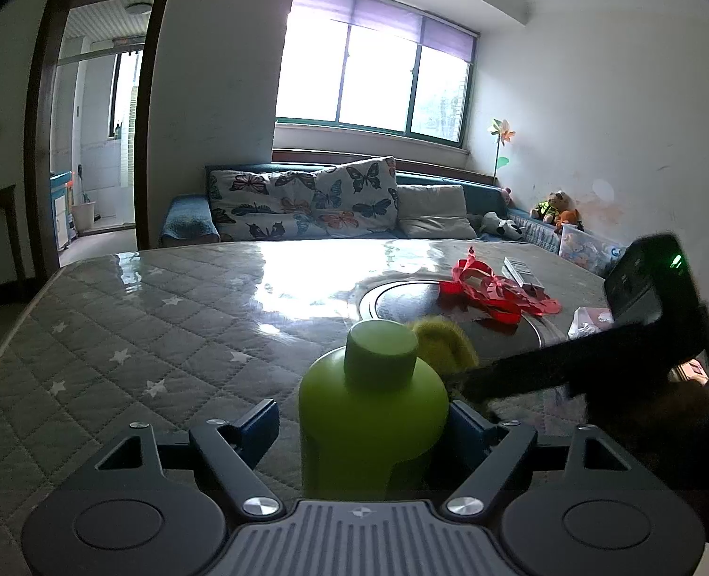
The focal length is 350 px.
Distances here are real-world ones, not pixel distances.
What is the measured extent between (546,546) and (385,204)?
2.108 meters

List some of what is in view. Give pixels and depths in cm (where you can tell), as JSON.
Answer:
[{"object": "sofa", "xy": [315, 201], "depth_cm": 188.1}, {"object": "table", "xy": [150, 328], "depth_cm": 32.4}, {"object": "cloth", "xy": [444, 340]}, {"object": "lime-green bottle", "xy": [371, 413], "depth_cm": 10.4}, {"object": "small box", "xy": [522, 272], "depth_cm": 60.6}]

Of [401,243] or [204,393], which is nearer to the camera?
[204,393]

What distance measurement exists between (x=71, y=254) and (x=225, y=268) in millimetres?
2912

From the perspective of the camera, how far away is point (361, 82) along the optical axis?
8.649 ft

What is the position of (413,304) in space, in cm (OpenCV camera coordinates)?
(7.8, 2.1, 45.7)

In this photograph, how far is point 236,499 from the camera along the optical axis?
5.9 cm

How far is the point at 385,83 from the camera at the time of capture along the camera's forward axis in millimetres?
2702

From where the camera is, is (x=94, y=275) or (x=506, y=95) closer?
(x=94, y=275)

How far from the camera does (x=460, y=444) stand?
4.06 inches

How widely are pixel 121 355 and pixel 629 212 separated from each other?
2560 millimetres

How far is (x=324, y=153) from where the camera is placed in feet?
7.599

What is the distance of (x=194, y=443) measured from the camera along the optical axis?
79 millimetres

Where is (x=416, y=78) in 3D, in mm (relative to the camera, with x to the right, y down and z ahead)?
(545, -1925, 2763)

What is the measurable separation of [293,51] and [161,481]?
3.036 meters

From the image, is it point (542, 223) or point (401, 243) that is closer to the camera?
point (401, 243)

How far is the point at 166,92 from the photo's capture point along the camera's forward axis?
151.2cm

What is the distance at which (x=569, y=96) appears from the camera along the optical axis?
6.574 ft
